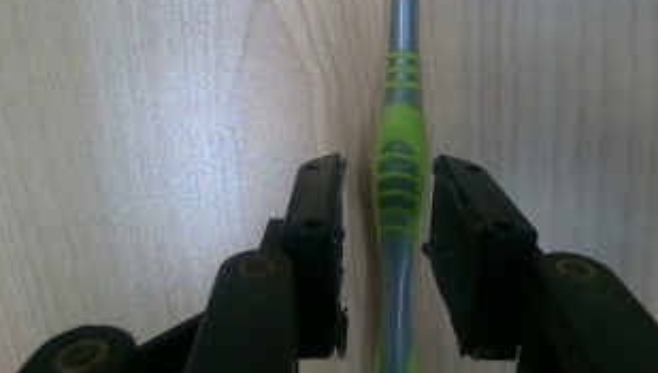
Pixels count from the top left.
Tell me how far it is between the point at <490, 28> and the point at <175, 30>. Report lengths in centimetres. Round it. 8
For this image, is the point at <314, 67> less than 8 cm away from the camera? no
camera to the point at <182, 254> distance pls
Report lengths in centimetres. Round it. 14
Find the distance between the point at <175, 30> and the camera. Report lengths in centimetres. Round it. 12
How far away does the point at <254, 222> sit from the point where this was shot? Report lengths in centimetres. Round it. 13
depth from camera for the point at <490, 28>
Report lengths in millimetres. 115
